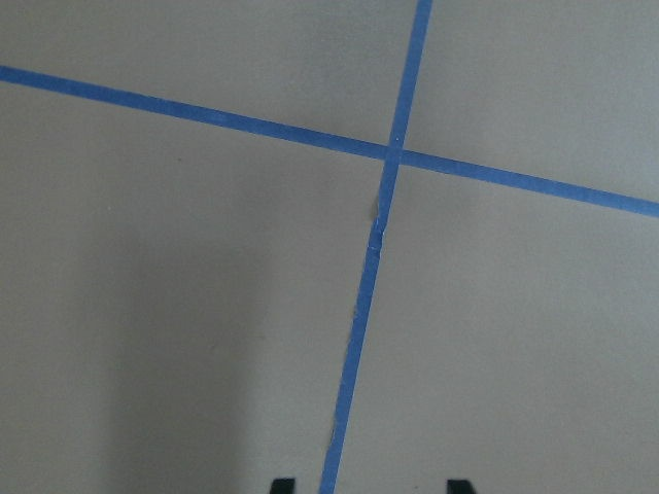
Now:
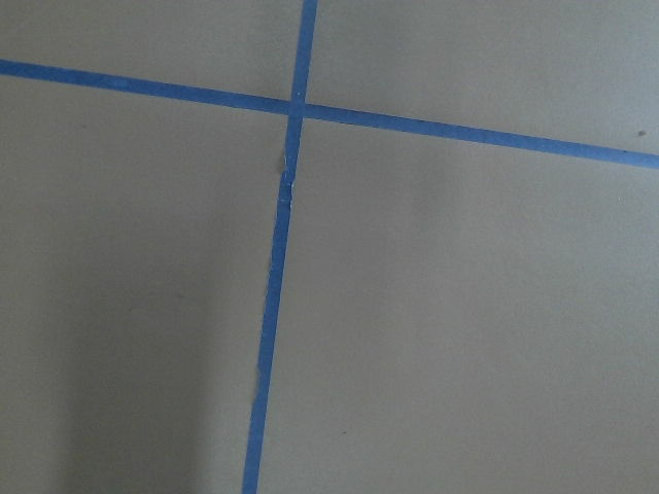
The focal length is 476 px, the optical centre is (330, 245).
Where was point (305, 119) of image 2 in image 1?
[400, 166]
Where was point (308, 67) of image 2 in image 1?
[408, 112]
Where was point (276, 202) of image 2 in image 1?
[366, 249]
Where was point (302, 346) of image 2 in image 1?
[380, 397]
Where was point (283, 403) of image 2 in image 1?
[357, 454]
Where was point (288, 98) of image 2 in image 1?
[386, 143]
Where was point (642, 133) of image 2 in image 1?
out of view
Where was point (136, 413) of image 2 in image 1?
[212, 451]
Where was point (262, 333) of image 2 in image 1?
[341, 381]
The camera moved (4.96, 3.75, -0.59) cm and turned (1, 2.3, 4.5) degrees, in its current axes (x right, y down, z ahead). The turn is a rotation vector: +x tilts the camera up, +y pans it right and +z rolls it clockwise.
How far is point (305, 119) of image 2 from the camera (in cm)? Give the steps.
In image 1: (400, 166)
Lens distortion: small
Without the rotation = (400, 166) rotated by (-1, -2.3, -4.5) degrees = (374, 170)
Disparity in x = 374 − 305 = 69 px
Pixels from centre = 374 − 330 = 44 px
Depth = (focal length × move right − pixels from centre × move ahead) ÷ disparity = (476 × 4.96 − 44 × (-0.59)) ÷ 69 = (2360.96 − (-25.96)) ÷ 69 = 2386.92 ÷ 69 = 34.6 cm
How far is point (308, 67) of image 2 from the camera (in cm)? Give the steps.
In image 1: (408, 112)
Lens distortion: small
Without the rotation = (408, 112) rotated by (-1, -2.3, -4.5) degrees = (378, 117)
Disparity in x = 378 − 308 = 70 px
Pixels from centre = 378 − 330 = 48 px
Depth = (focal length × move right − pixels from centre × move ahead) ÷ disparity = (476 × 4.96 − 48 × (-0.59)) ÷ 70 = (2360.96 − (-28.32)) ÷ 70 = 2389.28 ÷ 70 = 34.1 cm
